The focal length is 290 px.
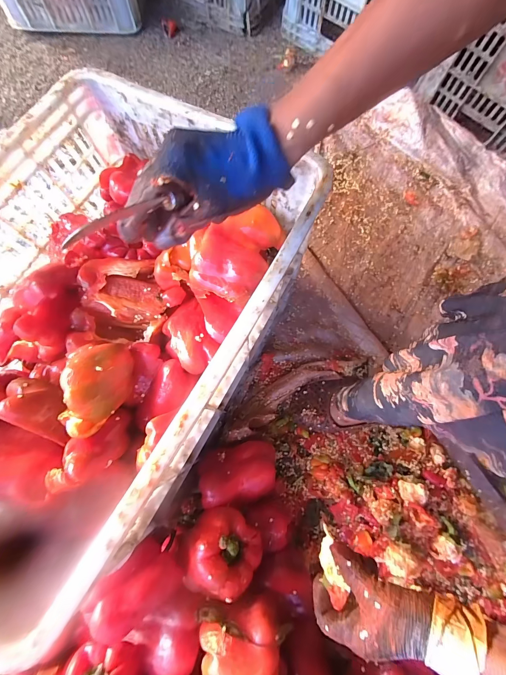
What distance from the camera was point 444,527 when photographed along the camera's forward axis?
1.519 feet

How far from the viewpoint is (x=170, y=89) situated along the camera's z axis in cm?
72.6

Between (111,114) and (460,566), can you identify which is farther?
(460,566)

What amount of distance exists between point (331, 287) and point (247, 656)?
1.826ft

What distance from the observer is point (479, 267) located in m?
0.606

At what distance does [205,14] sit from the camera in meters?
0.781

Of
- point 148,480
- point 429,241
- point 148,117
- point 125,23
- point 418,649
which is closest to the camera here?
point 148,480

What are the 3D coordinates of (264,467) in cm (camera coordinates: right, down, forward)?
(1.9, 20.0, 44.3)

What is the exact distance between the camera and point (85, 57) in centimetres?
74.6

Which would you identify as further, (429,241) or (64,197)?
(429,241)

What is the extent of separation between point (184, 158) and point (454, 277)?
61.2 cm

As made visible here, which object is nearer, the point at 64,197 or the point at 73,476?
the point at 73,476

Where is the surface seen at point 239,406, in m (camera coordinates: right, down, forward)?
(-0.025, 0.128, 0.534)

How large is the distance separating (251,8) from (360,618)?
4.035 feet

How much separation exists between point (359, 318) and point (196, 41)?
0.878 metres

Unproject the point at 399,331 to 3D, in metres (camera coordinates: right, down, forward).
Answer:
(0.296, -0.012, 0.573)

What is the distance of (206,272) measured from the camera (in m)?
0.366

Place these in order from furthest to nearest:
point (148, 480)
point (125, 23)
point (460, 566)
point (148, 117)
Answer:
point (125, 23), point (460, 566), point (148, 117), point (148, 480)

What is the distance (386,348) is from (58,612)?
21.92 inches

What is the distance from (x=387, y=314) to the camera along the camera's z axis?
1.920ft

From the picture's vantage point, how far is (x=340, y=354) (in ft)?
1.820

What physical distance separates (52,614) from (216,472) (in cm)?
24.9

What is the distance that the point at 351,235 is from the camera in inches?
24.78
